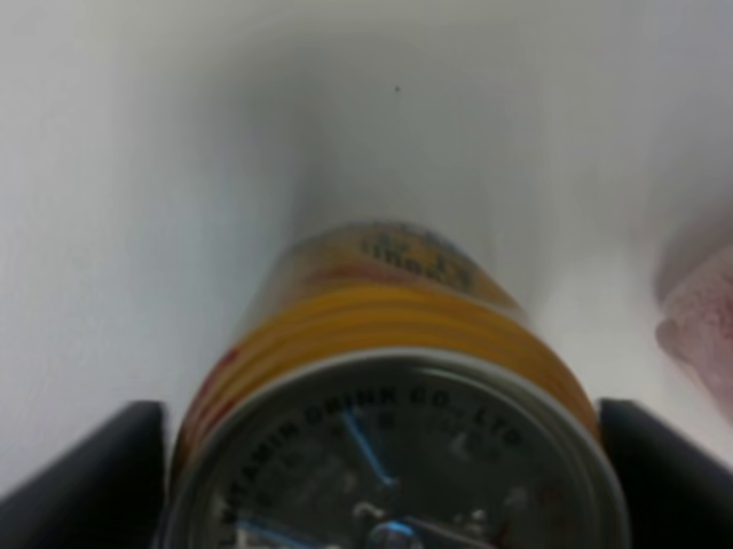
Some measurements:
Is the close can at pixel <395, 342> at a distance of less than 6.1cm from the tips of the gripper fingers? yes
